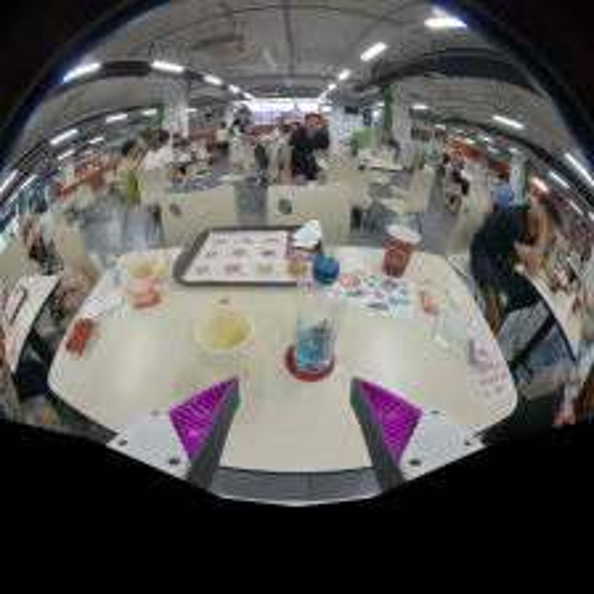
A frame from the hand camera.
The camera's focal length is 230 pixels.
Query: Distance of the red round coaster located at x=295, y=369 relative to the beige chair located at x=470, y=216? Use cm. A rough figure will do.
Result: 156 cm
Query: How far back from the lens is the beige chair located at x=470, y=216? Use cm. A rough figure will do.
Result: 117 cm
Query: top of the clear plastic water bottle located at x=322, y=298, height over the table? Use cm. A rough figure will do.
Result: 22 cm
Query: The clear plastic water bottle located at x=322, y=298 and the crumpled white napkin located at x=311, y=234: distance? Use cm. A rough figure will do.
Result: 47 cm
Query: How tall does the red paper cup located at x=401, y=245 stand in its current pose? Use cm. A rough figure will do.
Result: 12 cm
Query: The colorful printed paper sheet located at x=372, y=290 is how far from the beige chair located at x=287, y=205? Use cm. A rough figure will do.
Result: 48 cm
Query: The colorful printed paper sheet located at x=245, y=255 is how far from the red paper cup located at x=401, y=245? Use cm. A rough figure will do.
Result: 42 cm
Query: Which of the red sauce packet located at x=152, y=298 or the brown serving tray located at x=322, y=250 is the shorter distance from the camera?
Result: the red sauce packet
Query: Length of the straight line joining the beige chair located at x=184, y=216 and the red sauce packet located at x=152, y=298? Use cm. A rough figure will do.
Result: 50 cm
